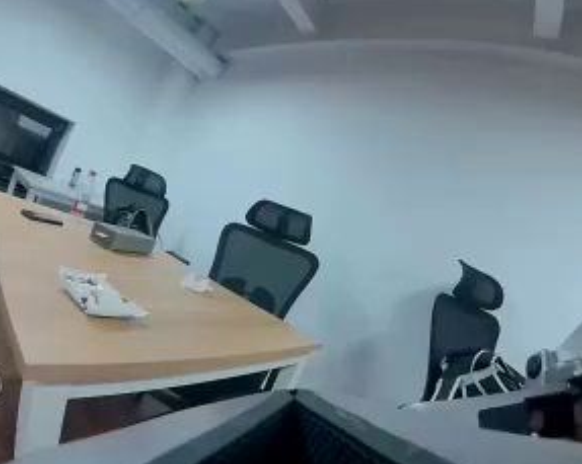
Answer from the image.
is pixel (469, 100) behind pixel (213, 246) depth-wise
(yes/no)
No.
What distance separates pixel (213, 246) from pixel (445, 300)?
Roughly 1.75 meters.
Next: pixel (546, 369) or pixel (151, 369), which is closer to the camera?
Pixel (546, 369).
